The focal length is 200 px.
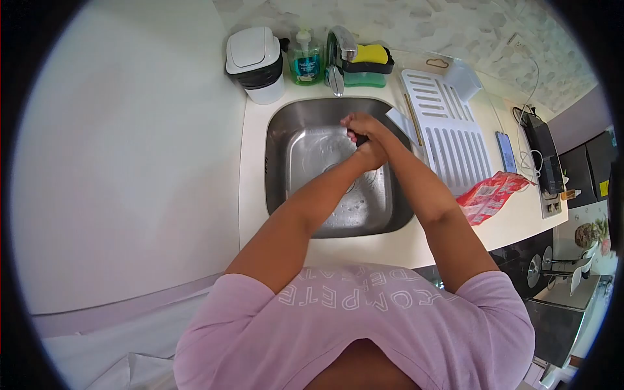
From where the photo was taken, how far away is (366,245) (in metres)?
0.437

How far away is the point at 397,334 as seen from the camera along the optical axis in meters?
0.141

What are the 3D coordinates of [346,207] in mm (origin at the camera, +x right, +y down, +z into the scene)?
(95, 3, 662)

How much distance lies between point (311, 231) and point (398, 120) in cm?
38.2

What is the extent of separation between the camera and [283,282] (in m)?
0.218

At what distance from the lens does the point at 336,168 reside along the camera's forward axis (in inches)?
14.83

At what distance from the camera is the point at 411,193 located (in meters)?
0.321

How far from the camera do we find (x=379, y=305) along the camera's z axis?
0.190 m

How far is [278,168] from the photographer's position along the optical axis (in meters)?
0.647

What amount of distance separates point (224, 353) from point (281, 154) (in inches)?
23.80

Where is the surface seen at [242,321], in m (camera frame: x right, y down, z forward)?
(-0.067, 0.103, 0.148)

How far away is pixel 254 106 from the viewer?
50.1 centimetres

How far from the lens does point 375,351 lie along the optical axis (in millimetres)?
124

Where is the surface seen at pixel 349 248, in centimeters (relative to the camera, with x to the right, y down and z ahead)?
(7.2, 9.4, 43.7)
